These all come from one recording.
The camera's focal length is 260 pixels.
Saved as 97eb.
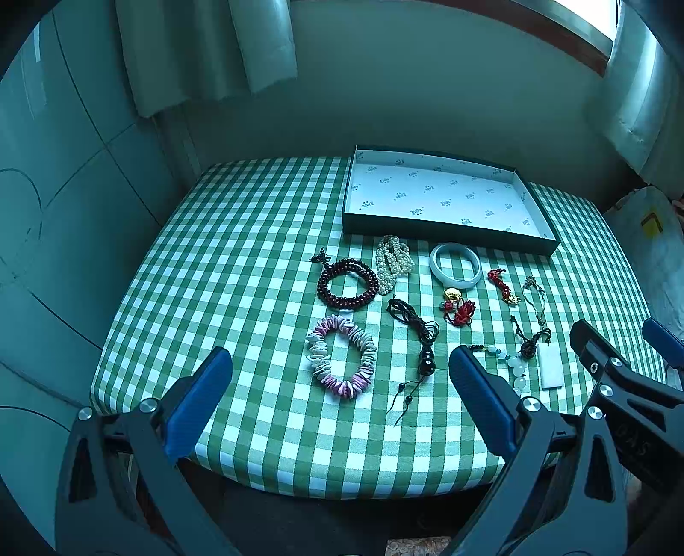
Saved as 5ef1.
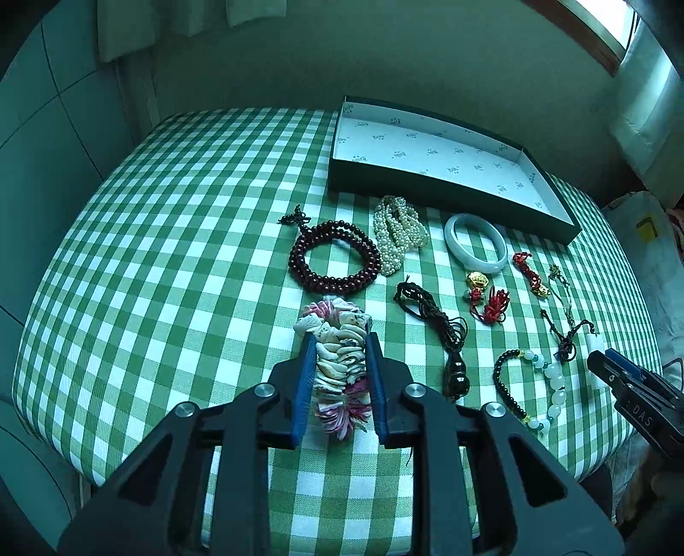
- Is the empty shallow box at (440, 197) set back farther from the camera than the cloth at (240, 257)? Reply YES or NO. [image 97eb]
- YES
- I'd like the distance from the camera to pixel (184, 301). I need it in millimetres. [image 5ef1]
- Depth: 165 mm.
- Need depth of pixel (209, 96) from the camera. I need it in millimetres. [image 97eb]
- Its depth is about 379 mm.
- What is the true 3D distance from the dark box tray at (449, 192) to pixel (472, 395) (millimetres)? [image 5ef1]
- I get 179 mm.
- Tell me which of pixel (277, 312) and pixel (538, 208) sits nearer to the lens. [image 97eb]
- It looks like pixel (277, 312) is nearer.
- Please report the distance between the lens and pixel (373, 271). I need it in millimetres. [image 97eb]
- That's 310 mm.
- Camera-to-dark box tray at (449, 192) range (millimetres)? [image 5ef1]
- Around 227 mm.
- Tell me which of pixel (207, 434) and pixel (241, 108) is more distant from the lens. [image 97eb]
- Pixel (241, 108) is deeper.
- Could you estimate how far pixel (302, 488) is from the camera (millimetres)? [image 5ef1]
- Approximately 111 mm.
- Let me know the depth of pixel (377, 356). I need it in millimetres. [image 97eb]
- Pixel (377, 356) sits about 248 mm away.
